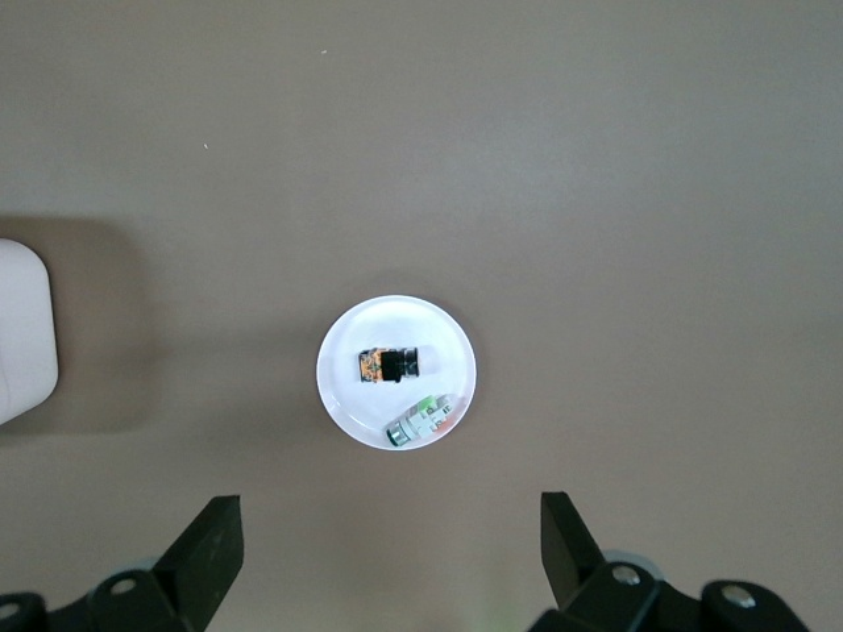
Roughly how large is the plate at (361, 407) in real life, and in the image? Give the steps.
Physical span ≈ 18.3 cm
Edges: (341, 317), (452, 429)
Apparent span = √((452 - 341)² + (429 - 317)²) = 158 px
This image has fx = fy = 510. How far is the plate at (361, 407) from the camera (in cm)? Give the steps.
Depth = focal length × physical span / apparent span = 510 × 18.3 / 158 = 59.1 cm
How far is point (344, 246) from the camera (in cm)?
58.8
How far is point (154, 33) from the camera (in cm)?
55.2
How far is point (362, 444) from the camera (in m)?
0.622
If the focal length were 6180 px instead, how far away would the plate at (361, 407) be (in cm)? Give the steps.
Depth = focal length × physical span / apparent span = 6180 × 18.3 / 158 = 715.8 cm
